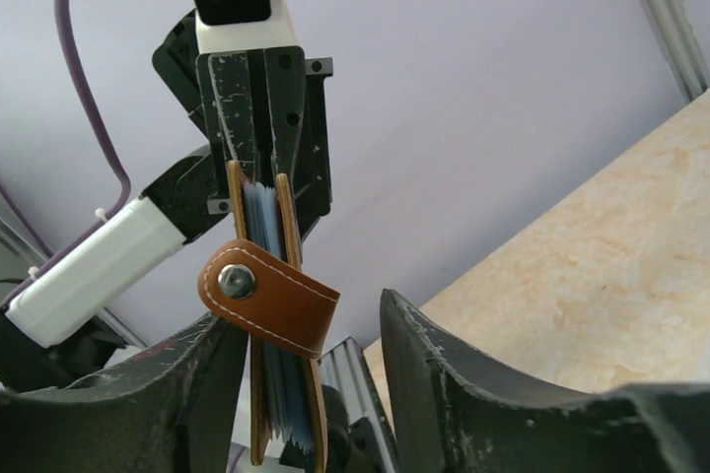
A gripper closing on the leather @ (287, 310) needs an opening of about 2.1 centimetres.
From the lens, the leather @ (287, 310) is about 11.9 centimetres away.
